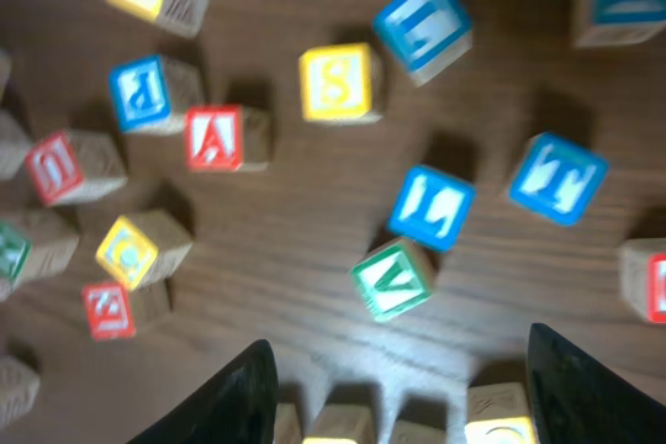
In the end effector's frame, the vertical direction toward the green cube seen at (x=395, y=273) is down.
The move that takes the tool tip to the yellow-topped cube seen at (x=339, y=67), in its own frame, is 2.3 cm to the left, 5.9 cm up and 11.7 cm forward.
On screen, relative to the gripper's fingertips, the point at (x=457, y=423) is lower.
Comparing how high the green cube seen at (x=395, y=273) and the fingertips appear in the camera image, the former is higher.
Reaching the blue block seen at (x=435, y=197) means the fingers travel 2.0 cm to the right, 0.7 cm up and 9.3 cm forward.
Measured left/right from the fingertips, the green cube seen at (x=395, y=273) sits 0.2 cm to the right.
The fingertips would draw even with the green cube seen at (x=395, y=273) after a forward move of 8.6 cm.
